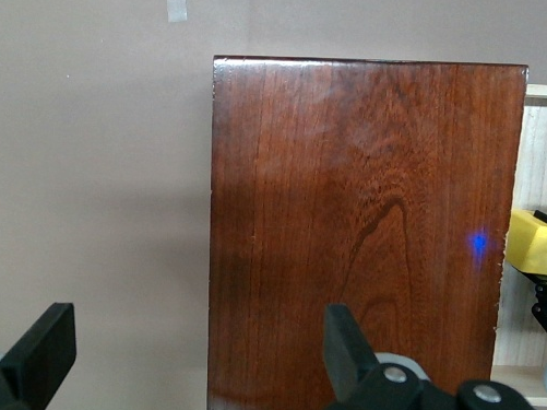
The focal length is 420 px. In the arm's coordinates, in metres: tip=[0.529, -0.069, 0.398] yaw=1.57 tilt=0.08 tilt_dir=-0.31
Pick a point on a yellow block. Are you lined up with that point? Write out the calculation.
Yellow block: at (537, 248)
Spot straight below the gripper: (220, 193)
Error right in the image ≈ 0.302 m
Error up in the image ≈ -0.071 m
Image right, in the arm's axes = (cos(yaw), sin(yaw)) = (cos(1.57), sin(1.57)) = (0.001, 1.000)
Image up, in the arm's axes = (-sin(yaw), cos(yaw)) = (-1.000, 0.001)
Move = error right × image right + error up × image up = 0.302 × (0.001, 1.000) + (-0.071) × (-1.000, 0.001) = (0.071, 0.302) m
Target = tip + move = (0.529, -0.069) + (0.071, 0.302) = (0.600, 0.233) m
Length of the move = √(0.071² + 0.302²) = 0.310 m
Lined up (within 0.02 m)? 0.310 ≥ 0.02, so no
